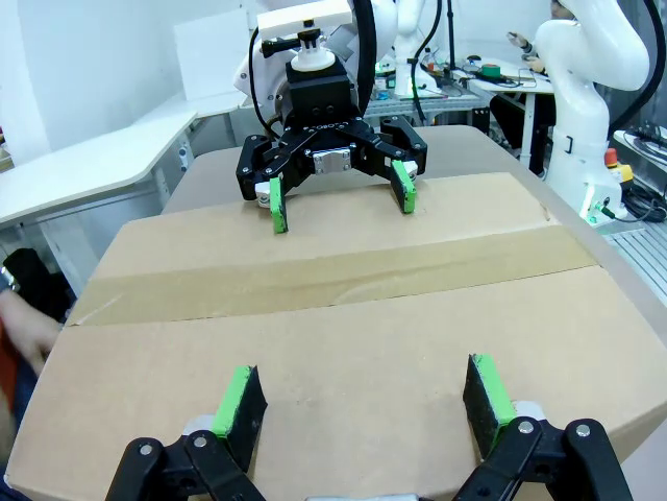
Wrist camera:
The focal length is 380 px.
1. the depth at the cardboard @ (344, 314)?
approx. 18.0cm
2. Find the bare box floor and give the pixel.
not in this picture
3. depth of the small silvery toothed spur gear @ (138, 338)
not in frame
